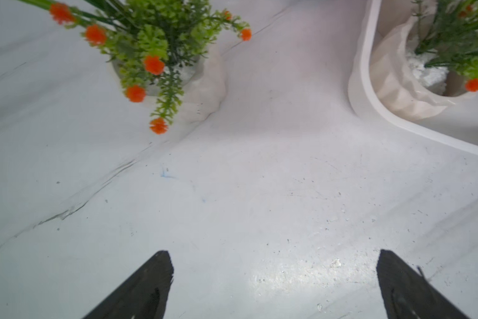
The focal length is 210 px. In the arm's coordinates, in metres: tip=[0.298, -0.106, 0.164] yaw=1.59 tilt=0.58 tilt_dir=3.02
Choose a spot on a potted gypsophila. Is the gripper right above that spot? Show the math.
Potted gypsophila: at (156, 26)
Where the gripper would land: (256, 200)
Offset right in the picture ≈ -0.062 m
Offset up in the picture ≈ 0.113 m
Picture right, in the arm's axes = (cos(yaw), sin(yaw)) = (cos(1.59), sin(1.59)) = (-0.019, 1.000)
Picture up, in the arm's axes = (-sin(yaw), cos(yaw)) = (-1.000, -0.019)
Move = offset right × picture right + offset up × picture up = -0.062 × (-0.019, 1.000) + 0.113 × (-1.000, -0.019) = (-0.112, -0.064) m
New position = tip + move = (0.298, -0.106) + (-0.112, -0.064) = (0.186, -0.170) m
Length of the move = √((-0.112)² + (-0.064)²) = 0.129 m
Lined up (within 0.02 m)? 0.129 ≥ 0.02, so no
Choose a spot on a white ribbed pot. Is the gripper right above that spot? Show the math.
White ribbed pot: at (402, 95)
Where the gripper would land: (256, 200)
Offset right in the picture ≈ 0.132 m
Offset up in the picture ≈ 0.098 m
Picture right, in the arm's axes = (cos(yaw), sin(yaw)) = (cos(1.59), sin(1.59)) = (-0.019, 1.000)
Picture up, in the arm's axes = (-sin(yaw), cos(yaw)) = (-1.000, -0.019)
Move = offset right × picture right + offset up × picture up = 0.132 × (-0.019, 1.000) + 0.098 × (-1.000, -0.019) = (-0.101, 0.130) m
New position = tip + move = (0.298, -0.106) + (-0.101, 0.130) = (0.197, 0.024) m
Length of the move = √((-0.101)² + 0.130²) = 0.165 m
Lined up (within 0.02 m)? 0.165 ≥ 0.02, so no
